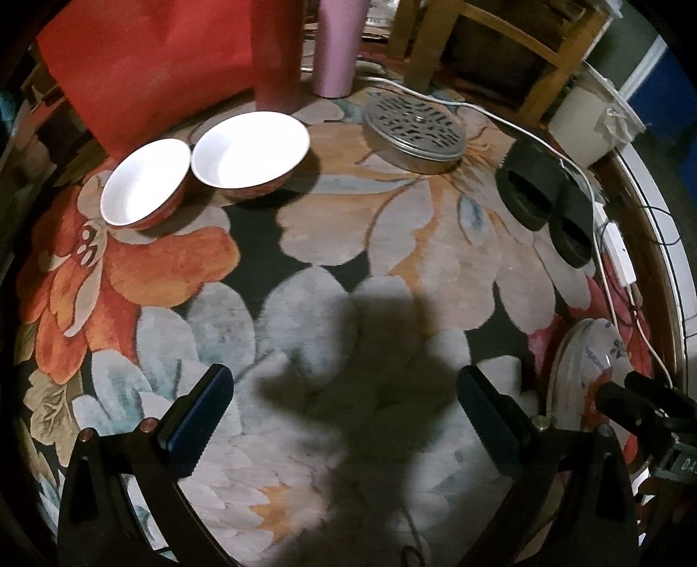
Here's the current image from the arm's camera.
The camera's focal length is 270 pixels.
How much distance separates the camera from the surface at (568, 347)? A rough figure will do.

21 cm

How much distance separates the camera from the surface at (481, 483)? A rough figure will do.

19 cm

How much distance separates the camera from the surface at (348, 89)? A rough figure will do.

32 cm

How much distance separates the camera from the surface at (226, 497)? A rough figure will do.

16 cm

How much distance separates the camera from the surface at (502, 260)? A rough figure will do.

27 cm

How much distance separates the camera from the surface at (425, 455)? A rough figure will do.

19 cm

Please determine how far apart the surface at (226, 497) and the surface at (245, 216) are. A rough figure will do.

26 cm

